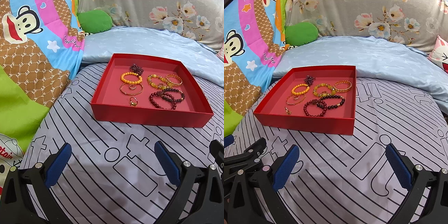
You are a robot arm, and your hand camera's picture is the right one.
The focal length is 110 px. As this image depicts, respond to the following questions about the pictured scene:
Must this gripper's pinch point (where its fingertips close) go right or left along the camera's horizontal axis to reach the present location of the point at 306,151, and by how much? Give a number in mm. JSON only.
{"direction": "left", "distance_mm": 66}

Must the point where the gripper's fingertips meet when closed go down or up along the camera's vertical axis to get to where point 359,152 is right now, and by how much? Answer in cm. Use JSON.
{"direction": "down", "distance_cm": 3.1}

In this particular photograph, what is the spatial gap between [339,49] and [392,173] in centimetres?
63.1

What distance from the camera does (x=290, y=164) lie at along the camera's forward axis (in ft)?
0.265

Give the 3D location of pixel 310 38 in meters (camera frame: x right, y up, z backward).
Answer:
(-0.253, 0.689, -0.804)

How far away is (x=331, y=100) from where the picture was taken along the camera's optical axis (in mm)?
283

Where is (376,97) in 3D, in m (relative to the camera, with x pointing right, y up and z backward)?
(0.114, 0.043, -0.285)

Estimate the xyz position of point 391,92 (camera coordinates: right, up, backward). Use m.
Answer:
(0.170, 0.061, -0.298)

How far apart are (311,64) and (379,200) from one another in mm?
471

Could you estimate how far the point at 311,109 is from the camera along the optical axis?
0.875 feet

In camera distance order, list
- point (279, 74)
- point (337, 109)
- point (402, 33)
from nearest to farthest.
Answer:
point (337, 109) → point (279, 74) → point (402, 33)

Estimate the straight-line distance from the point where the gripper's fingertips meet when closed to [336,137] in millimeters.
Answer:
79

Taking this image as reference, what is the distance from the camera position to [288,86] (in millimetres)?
360

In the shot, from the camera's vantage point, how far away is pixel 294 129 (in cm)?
22.1

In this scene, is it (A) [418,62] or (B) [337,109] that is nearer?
(B) [337,109]

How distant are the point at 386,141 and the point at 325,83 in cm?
24.7

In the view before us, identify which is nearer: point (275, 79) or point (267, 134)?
point (267, 134)

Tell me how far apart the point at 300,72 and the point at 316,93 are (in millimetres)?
147

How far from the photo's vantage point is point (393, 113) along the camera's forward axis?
237mm

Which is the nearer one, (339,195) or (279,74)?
(339,195)

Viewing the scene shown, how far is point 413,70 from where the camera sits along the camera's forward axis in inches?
14.59

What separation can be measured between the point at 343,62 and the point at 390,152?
1.282 feet

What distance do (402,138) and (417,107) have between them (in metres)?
0.133

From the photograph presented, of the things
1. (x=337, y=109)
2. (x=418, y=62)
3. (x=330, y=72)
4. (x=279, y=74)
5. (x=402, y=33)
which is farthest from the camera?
(x=402, y=33)

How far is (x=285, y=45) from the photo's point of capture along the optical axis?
0.688 metres

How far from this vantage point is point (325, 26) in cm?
81.9

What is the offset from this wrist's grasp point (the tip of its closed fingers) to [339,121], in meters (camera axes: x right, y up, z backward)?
(-0.004, 0.025, -0.050)
